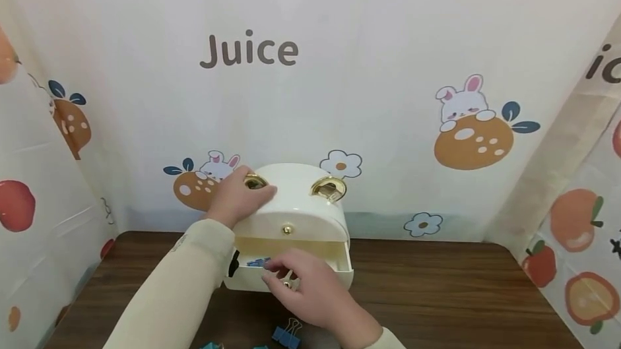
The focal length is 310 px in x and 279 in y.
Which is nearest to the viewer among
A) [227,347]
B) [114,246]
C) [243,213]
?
[243,213]

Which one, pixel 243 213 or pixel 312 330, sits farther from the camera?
pixel 312 330

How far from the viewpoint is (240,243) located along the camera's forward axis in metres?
0.595

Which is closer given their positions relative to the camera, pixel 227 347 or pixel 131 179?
pixel 227 347

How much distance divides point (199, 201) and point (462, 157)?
0.575m

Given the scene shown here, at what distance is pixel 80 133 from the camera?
1.950ft

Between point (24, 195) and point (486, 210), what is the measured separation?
970 millimetres

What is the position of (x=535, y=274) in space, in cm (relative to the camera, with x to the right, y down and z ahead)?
(49.1, 24.7, 72.6)

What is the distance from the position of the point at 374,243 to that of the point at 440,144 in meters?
0.308

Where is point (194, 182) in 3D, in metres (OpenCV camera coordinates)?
(-0.257, 0.018, 0.655)

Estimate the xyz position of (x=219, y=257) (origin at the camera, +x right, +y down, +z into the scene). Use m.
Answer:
(-0.122, 0.123, 0.391)

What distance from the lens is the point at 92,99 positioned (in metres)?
0.574

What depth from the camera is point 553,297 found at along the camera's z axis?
0.679 m

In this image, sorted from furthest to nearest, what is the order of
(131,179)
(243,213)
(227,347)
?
(131,179) → (227,347) → (243,213)

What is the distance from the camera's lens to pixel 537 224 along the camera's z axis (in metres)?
0.717

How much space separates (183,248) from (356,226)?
49.1 cm

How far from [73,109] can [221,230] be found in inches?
17.73

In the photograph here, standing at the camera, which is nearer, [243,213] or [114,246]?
[243,213]

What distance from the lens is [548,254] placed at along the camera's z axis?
0.690 m

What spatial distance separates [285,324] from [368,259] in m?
0.284

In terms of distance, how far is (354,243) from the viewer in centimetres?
79.0

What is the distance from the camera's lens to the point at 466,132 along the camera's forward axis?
64.3cm

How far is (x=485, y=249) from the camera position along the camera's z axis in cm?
81.3
